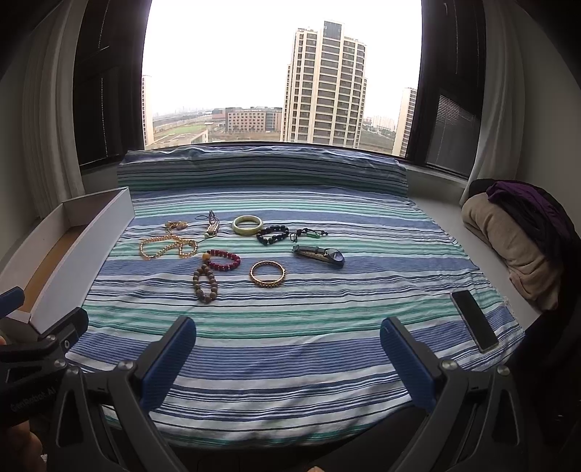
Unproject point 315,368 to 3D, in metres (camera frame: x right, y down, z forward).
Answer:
(0.036, 0.160, 0.266)

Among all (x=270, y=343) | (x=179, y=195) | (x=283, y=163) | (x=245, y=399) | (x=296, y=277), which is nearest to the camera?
(x=245, y=399)

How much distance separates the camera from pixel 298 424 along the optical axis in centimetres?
19.9

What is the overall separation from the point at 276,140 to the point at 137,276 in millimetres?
766

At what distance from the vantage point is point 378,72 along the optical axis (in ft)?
2.301

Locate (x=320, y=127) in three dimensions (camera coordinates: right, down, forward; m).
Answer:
(0.138, -0.528, 0.860)

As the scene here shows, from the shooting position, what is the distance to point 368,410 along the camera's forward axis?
0.212 meters

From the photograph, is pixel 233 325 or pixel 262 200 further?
pixel 262 200

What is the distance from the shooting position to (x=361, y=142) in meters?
0.919

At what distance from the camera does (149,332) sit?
273 mm

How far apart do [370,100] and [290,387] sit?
1.076 meters

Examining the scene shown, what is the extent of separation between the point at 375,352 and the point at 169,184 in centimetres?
79.9

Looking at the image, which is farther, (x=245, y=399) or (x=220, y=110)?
(x=220, y=110)

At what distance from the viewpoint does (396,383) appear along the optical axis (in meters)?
0.242

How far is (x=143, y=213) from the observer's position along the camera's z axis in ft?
1.829

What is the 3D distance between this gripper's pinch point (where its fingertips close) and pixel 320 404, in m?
0.184

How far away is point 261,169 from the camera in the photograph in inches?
29.80

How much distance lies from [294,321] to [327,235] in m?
0.269

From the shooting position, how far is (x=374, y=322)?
0.333 metres

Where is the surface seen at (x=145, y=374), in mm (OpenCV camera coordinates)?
(-55, 48, 62)

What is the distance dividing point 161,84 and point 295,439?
1.117 m

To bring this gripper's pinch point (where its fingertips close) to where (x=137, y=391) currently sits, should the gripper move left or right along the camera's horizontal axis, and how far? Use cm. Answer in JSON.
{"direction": "left", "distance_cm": 5.8}

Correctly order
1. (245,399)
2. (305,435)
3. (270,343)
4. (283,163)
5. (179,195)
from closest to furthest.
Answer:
(305,435), (245,399), (270,343), (179,195), (283,163)

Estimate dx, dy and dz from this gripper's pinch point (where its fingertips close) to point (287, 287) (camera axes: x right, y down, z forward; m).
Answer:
(-0.004, 0.031, 0.257)

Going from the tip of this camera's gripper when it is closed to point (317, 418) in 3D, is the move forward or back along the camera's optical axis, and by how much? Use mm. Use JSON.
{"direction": "forward", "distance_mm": 78}

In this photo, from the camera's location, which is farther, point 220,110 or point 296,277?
point 220,110

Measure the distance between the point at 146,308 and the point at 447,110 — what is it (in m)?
1.390
